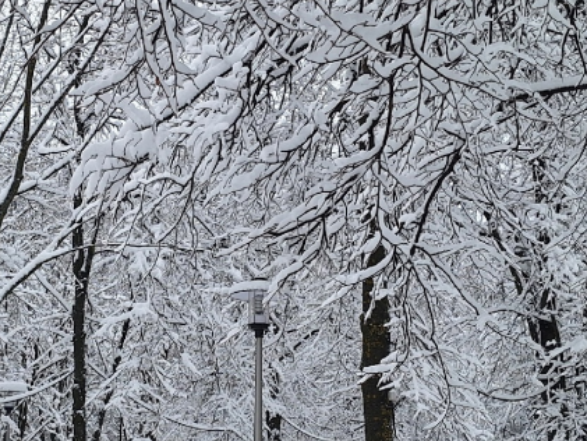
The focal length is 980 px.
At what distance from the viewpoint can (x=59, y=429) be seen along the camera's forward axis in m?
23.6

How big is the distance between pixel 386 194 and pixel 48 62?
11.7 meters

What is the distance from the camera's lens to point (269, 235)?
677cm

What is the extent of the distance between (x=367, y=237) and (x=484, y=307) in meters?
6.95

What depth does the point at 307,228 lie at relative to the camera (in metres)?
6.67

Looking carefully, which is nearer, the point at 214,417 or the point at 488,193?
the point at 488,193

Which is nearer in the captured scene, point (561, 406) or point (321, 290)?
point (321, 290)

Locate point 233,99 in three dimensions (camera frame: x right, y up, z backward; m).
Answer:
(-0.37, 0.72, -5.88)

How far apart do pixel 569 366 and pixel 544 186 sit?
2.68 metres

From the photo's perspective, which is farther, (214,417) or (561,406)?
(214,417)

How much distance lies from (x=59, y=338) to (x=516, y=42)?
15.7 meters

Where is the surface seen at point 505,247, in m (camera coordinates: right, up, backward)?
(2.18, -0.29, -10.69)

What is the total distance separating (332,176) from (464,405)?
27.0ft

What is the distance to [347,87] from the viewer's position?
6137 mm

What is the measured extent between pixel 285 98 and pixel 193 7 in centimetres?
181

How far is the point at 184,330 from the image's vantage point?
17742 millimetres

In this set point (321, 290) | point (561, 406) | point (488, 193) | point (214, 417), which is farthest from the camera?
point (214, 417)

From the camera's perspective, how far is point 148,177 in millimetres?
5795

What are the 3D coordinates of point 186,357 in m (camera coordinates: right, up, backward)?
(-2.07, -2.61, -18.52)

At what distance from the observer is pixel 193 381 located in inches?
816

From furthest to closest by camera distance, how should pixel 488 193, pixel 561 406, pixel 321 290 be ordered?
1. pixel 561 406
2. pixel 321 290
3. pixel 488 193

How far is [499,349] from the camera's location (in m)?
15.7

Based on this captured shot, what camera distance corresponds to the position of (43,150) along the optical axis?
1286 cm
